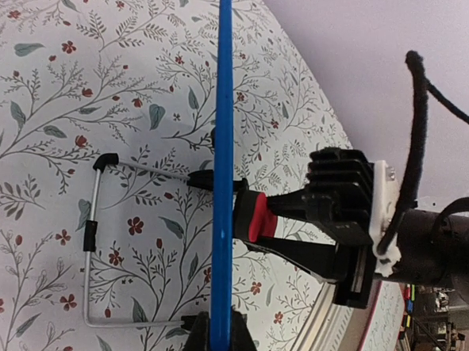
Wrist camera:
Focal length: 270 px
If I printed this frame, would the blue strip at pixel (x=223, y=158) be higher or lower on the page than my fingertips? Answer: higher
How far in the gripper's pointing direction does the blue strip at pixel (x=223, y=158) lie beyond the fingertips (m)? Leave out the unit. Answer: 0.017
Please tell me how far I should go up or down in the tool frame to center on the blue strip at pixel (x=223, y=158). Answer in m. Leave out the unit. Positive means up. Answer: 0.058
